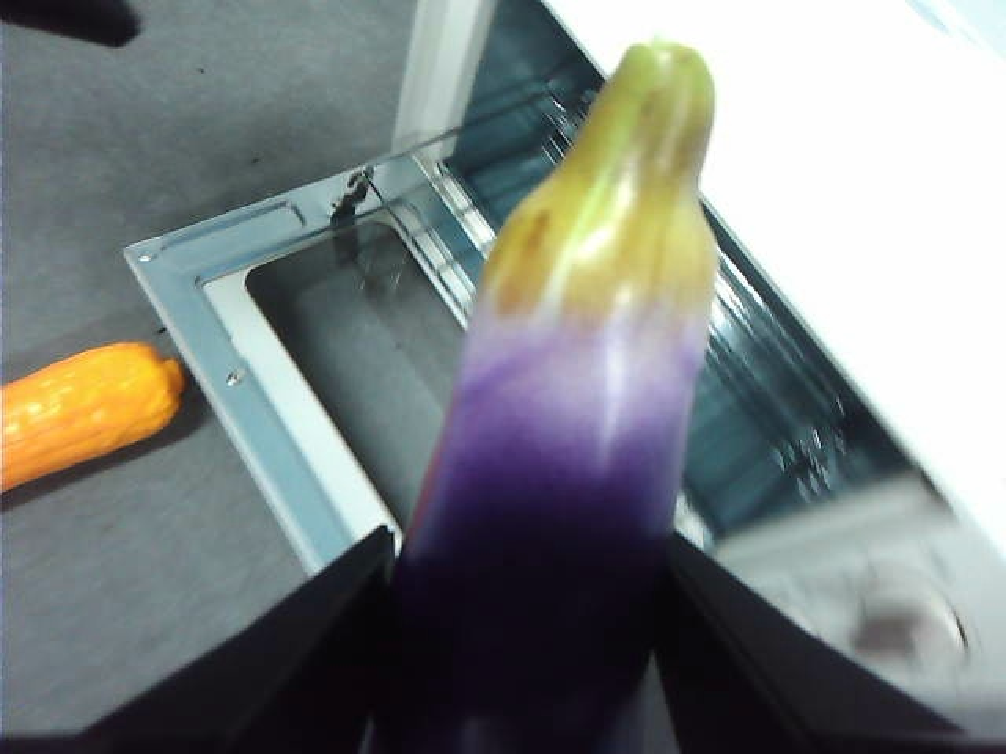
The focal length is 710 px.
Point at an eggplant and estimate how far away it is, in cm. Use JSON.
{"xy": [582, 395], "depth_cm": 9.1}
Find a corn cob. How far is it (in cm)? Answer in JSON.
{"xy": [87, 412], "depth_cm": 31.5}
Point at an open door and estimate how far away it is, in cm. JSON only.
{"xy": [301, 395], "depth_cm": 37.6}
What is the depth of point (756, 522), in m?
0.332
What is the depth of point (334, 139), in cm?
45.2
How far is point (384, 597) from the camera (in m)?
0.106
